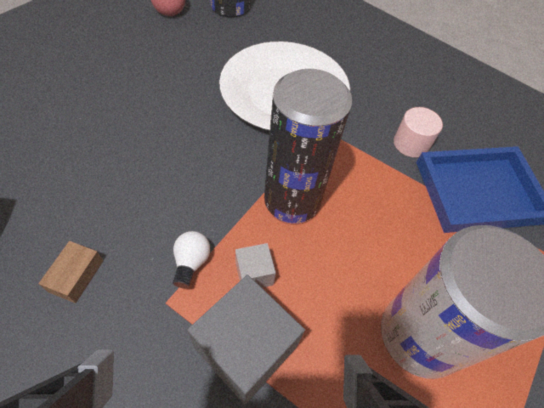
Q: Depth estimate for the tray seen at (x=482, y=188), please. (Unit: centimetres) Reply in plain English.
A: In this image, the depth of the tray seen at (x=482, y=188) is roughly 40.0cm.
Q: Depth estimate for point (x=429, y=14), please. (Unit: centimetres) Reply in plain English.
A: In this image, the depth of point (x=429, y=14) is roughly 203.7cm.
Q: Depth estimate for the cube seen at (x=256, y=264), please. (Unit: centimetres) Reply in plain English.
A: In this image, the depth of the cube seen at (x=256, y=264) is roughly 31.6cm.
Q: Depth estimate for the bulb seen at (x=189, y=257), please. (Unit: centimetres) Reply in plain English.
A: In this image, the depth of the bulb seen at (x=189, y=257) is roughly 31.8cm.
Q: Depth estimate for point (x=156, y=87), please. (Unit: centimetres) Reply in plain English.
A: In this image, the depth of point (x=156, y=87) is roughly 45.4cm.
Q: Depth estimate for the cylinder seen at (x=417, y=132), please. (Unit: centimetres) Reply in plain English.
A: In this image, the depth of the cylinder seen at (x=417, y=132) is roughly 39.5cm.
